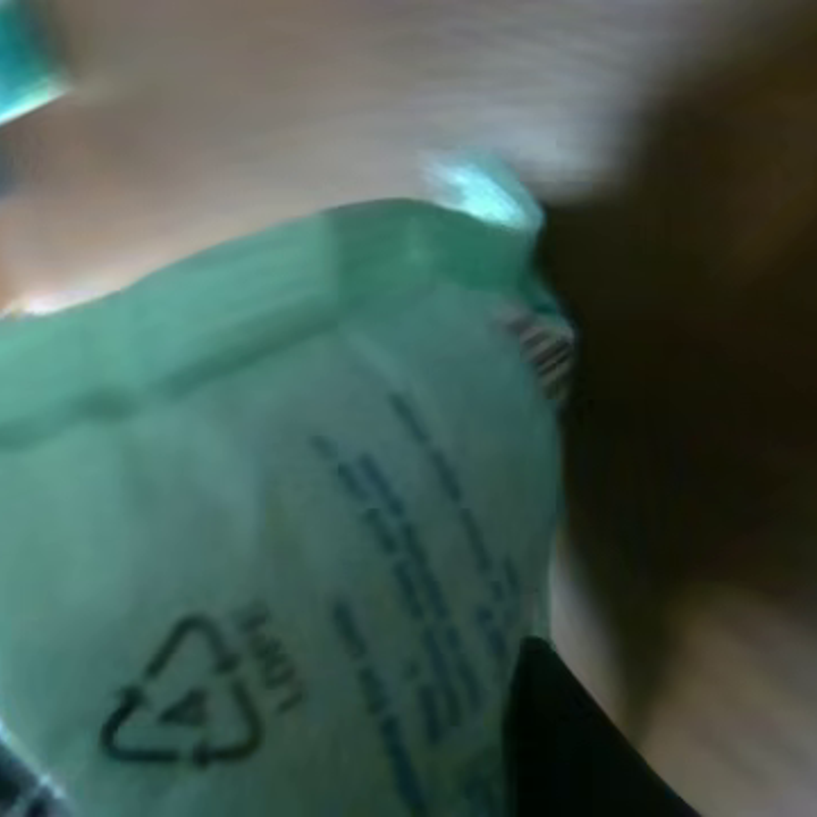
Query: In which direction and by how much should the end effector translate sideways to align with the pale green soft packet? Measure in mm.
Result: 18 to the left
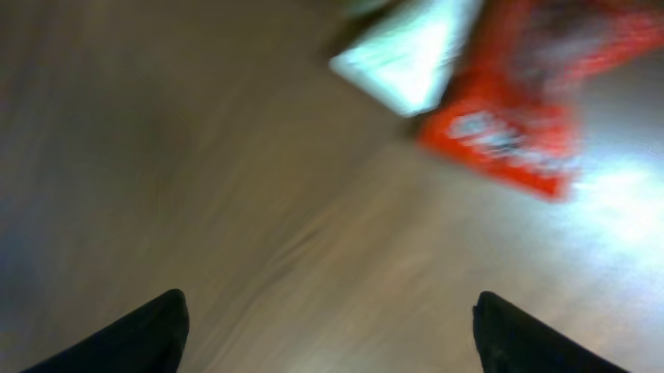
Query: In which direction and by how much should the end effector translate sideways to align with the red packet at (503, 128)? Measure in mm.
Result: 133 to the right
